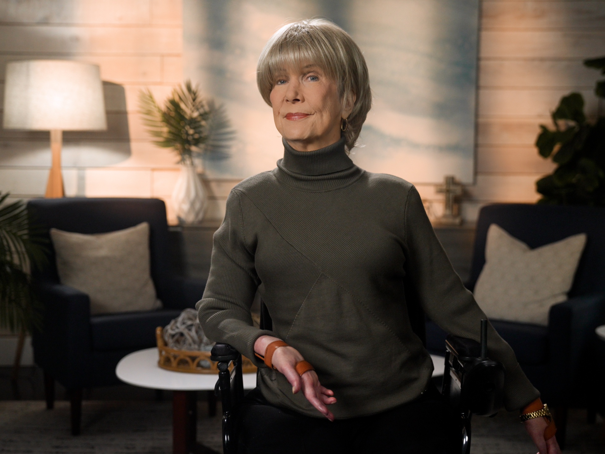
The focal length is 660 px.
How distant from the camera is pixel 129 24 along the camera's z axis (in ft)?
11.6

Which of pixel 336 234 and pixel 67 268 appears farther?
pixel 67 268

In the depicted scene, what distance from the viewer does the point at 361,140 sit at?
4.51ft

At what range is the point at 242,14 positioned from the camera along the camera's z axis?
3.54 m

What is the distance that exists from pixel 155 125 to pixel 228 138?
0.39m

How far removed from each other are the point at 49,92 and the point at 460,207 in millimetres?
2176

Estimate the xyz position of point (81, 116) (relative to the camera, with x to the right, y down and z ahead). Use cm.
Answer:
(-105, -53, 314)

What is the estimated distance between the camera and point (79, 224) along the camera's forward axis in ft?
10.1

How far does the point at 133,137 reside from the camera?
360 centimetres

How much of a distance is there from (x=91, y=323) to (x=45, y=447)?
18.8 inches

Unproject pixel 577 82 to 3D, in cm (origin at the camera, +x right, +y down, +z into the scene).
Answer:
(147, -77, 348)

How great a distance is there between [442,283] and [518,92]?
266 cm

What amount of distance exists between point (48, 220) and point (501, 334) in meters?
2.03

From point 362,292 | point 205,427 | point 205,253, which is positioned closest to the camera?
point 362,292

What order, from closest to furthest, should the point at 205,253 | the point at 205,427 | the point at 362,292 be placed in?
the point at 362,292, the point at 205,427, the point at 205,253

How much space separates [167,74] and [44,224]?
1088mm

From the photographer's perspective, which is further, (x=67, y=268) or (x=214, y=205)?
(x=214, y=205)

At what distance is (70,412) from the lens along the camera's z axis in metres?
2.73

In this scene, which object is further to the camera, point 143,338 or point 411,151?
point 411,151

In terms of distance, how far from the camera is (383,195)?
45.0 inches

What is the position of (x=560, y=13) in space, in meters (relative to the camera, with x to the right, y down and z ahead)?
(1.38, -1.14, 3.46)

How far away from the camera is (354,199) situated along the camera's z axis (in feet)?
3.75

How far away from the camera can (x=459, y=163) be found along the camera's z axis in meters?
3.54
